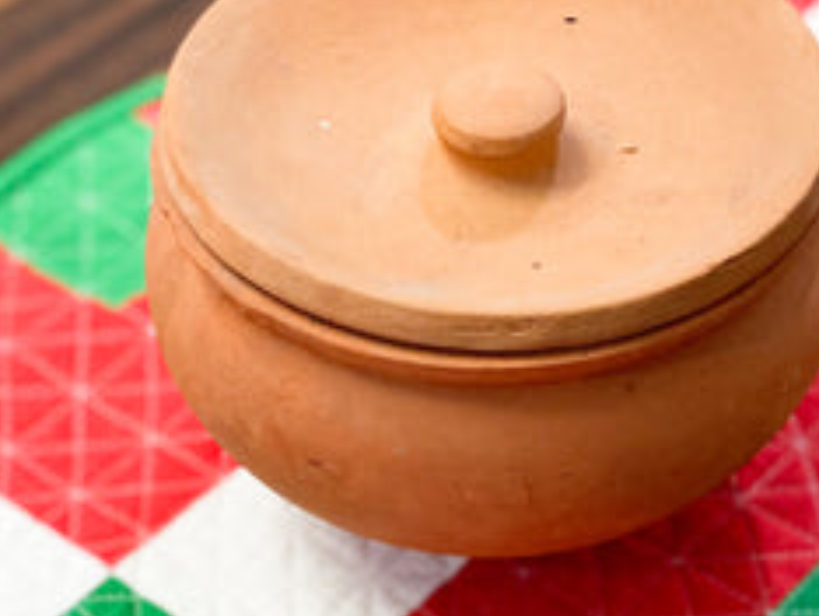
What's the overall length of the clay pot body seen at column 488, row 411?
At full length, the clay pot body seen at column 488, row 411 measures close to 14.2 cm.

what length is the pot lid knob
Along its longest axis, the pot lid knob measures 3.0 cm.

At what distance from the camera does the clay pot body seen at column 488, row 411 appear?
In this image, the depth of the clay pot body seen at column 488, row 411 is roughly 65.5 cm.

